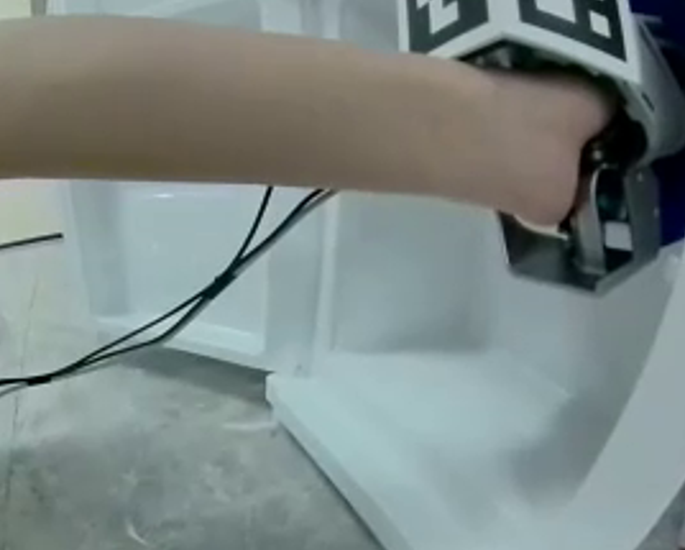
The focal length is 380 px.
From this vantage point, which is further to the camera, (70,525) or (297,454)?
(297,454)

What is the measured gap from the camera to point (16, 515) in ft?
0.594

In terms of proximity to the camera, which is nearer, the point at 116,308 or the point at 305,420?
the point at 305,420

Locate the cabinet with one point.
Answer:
(486, 395)

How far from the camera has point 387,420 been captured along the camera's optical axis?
1.023ft

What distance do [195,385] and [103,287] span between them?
0.176 metres

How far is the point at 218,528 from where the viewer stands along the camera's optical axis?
23.2 centimetres

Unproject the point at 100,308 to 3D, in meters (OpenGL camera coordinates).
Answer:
(-0.296, -0.028, -0.426)

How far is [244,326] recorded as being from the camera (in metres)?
0.403

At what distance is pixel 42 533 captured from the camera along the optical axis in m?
0.176

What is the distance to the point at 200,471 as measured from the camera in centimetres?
28.4

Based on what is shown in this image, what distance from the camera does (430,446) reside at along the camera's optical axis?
286mm

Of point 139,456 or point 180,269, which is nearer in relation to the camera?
point 139,456

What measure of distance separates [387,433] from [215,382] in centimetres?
22.3

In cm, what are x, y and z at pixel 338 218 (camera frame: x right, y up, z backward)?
(-0.2, 4.5, -33.4)

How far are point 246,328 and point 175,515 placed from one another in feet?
0.691

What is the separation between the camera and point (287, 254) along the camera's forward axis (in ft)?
1.153

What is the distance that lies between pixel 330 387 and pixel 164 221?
0.257 meters
